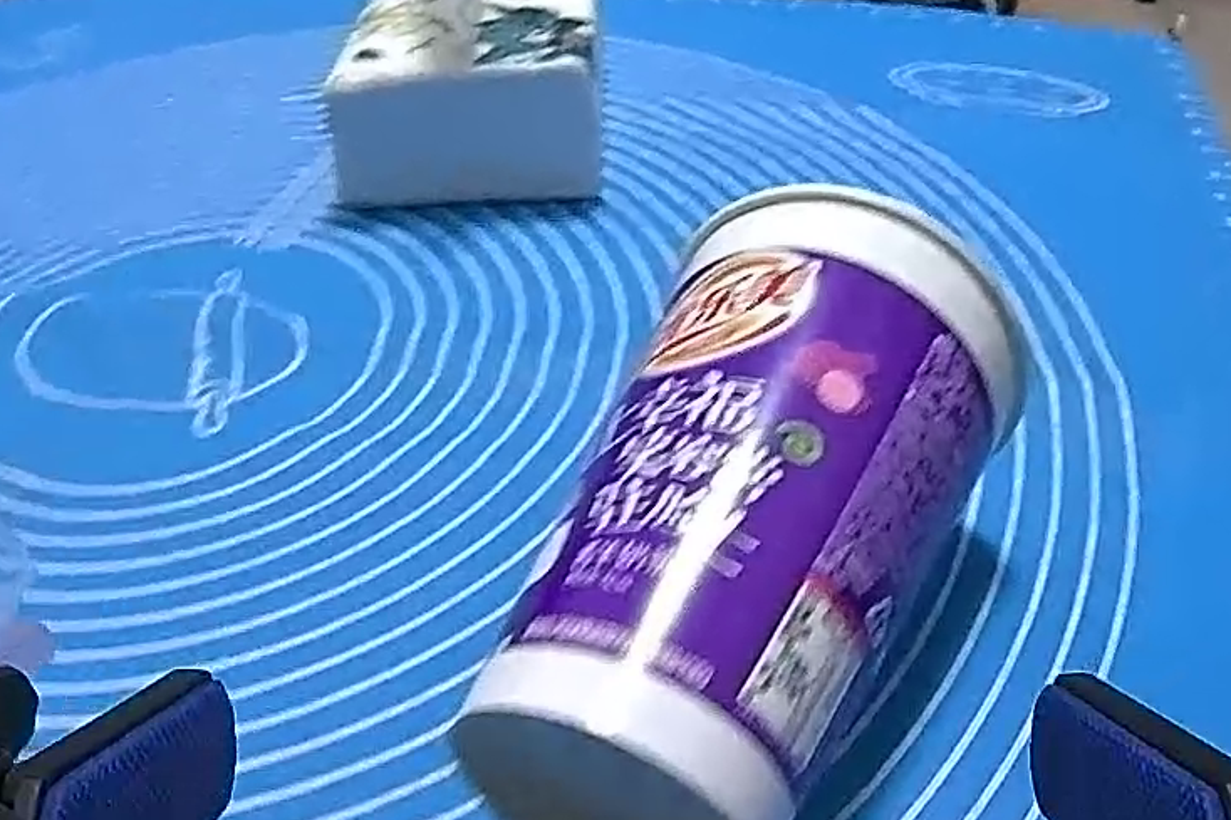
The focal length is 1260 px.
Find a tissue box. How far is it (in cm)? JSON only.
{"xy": [446, 98], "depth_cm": 39.6}
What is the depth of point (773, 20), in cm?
56.9
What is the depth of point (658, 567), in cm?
19.2
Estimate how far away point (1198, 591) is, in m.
0.265
